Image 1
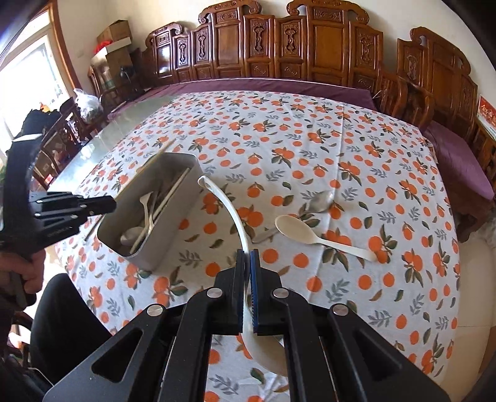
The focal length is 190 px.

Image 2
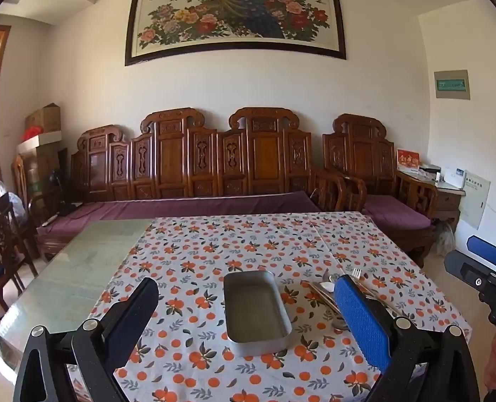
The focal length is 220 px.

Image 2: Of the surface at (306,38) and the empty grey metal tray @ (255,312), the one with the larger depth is the surface at (306,38).
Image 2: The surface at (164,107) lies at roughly 151.1 cm from the camera.
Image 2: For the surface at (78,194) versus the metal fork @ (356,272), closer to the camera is the metal fork @ (356,272).
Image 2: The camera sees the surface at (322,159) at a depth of 164.1 cm.
